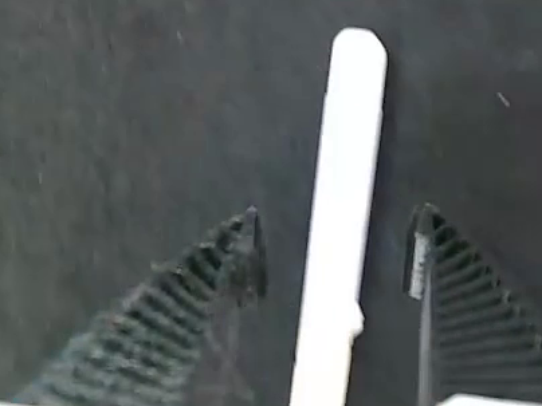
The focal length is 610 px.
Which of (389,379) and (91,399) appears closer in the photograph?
(91,399)

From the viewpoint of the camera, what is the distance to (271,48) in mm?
142

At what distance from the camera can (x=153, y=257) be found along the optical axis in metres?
0.16

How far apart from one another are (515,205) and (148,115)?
0.09m

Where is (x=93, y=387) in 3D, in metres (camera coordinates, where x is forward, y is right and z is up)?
(0.091, -0.025, -0.026)

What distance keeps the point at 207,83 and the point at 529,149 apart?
0.256 feet

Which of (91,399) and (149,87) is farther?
(149,87)

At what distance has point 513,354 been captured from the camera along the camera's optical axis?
0.309ft

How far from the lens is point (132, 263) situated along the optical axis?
0.519 ft

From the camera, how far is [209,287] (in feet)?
0.37

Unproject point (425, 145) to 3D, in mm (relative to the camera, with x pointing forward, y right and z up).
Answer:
(142, 37, 14)

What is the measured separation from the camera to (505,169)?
0.463 ft

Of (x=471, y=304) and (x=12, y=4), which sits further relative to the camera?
(x=12, y=4)

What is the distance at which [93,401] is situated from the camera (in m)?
0.09

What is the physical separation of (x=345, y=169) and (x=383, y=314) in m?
0.04

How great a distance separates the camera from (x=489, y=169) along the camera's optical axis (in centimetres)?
14.1

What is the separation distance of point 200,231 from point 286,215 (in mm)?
22

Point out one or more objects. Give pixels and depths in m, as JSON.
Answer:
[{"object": "desk", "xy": [44, 36], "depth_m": 0.149}]
